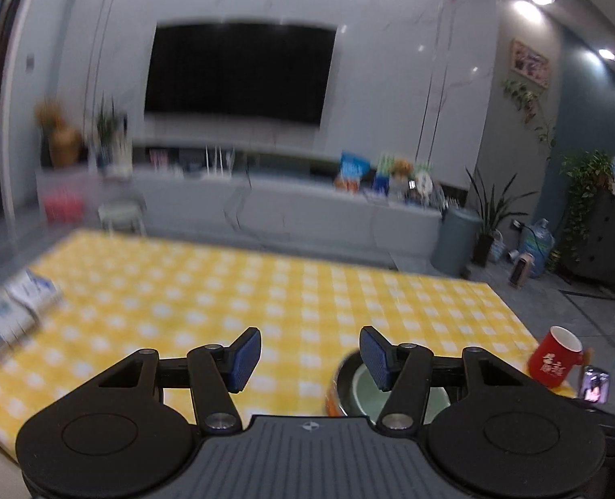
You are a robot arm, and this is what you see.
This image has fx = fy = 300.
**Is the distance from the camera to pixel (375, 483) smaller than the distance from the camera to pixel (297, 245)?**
yes

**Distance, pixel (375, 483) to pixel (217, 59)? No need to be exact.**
About 2.1 m apart.

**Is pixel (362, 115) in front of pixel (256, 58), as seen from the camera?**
no

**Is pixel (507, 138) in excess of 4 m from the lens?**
no

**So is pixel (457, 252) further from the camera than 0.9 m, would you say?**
yes

